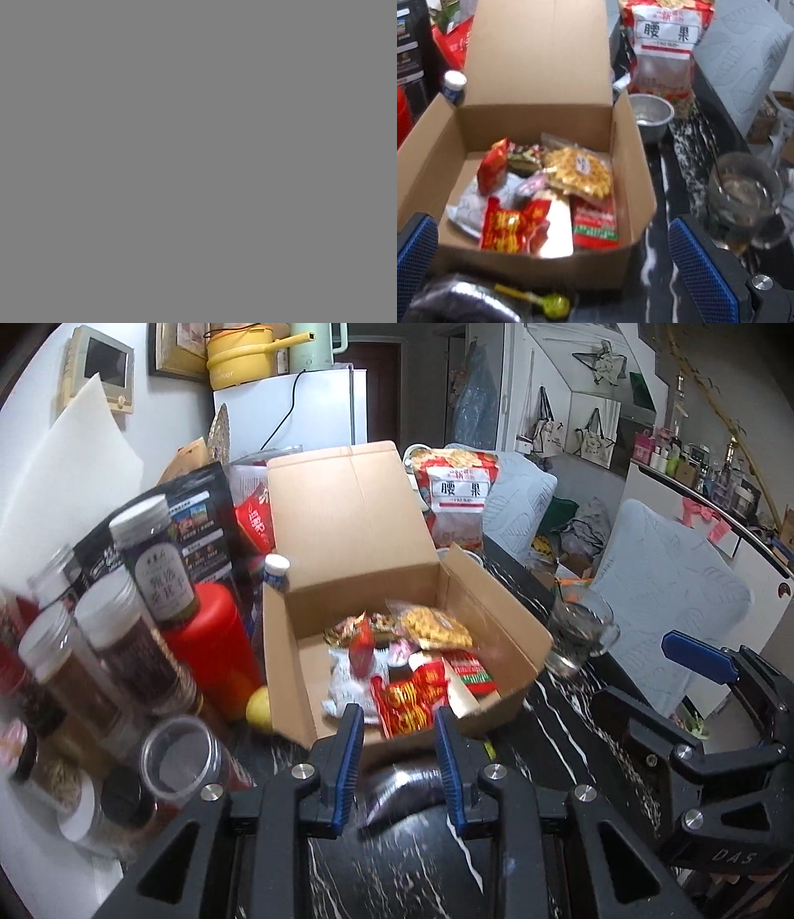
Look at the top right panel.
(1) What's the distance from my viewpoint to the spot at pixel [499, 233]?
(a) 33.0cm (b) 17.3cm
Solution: a
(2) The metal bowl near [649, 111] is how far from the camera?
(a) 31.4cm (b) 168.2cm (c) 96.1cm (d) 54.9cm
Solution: d
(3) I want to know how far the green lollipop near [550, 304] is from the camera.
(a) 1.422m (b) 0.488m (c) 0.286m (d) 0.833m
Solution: c
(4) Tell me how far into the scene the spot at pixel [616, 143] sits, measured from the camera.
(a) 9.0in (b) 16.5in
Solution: b
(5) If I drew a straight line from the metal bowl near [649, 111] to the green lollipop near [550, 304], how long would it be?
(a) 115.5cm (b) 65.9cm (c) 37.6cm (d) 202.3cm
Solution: c
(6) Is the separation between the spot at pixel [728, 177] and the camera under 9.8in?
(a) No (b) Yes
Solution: a
